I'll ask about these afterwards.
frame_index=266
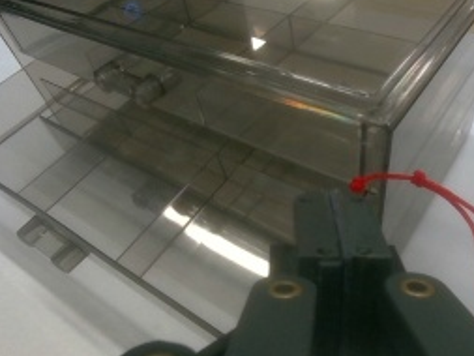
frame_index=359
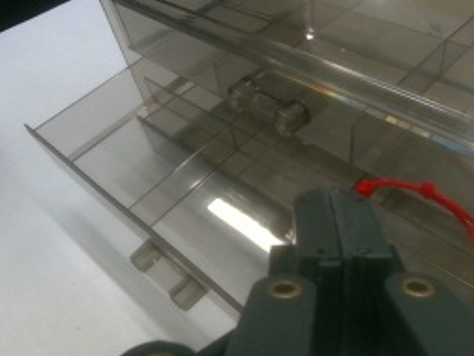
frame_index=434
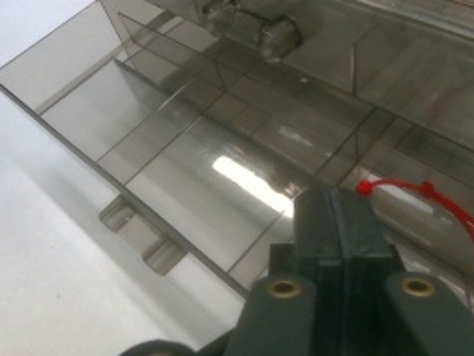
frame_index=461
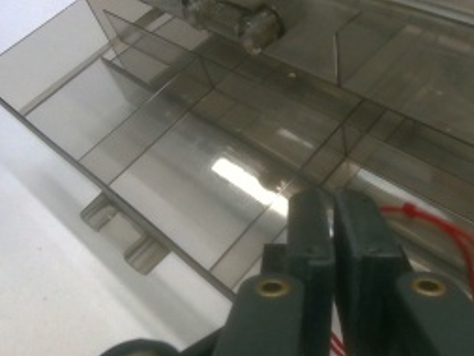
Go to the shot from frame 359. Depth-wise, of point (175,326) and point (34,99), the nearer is point (175,326).
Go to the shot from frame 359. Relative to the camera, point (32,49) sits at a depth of 41.2 cm.
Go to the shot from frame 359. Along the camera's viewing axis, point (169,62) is 20.3 cm out.
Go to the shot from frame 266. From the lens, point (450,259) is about 18.6 cm away.
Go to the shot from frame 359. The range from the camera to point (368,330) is 7.7 cm.
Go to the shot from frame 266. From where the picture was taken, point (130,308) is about 20.9 cm away.
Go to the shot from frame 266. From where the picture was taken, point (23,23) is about 22.2 cm away.
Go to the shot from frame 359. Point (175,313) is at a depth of 20.2 cm.
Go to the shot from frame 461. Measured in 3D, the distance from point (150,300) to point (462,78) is 14.4 cm.
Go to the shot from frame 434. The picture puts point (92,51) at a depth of 21.4 cm.
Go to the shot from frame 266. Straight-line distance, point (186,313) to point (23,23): 17.5 cm.
